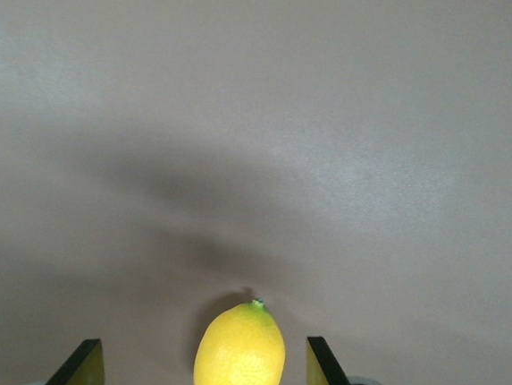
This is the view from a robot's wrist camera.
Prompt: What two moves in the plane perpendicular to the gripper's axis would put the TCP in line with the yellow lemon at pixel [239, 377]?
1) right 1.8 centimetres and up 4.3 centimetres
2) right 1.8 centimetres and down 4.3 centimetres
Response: 2

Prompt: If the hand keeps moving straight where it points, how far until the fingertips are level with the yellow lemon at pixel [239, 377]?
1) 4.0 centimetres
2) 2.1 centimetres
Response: 1

